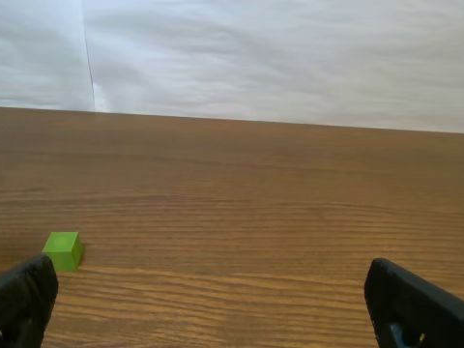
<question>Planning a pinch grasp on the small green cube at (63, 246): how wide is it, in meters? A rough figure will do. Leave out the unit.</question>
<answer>0.04</answer>
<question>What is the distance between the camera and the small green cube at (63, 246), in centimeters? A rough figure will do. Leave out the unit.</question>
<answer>29</answer>
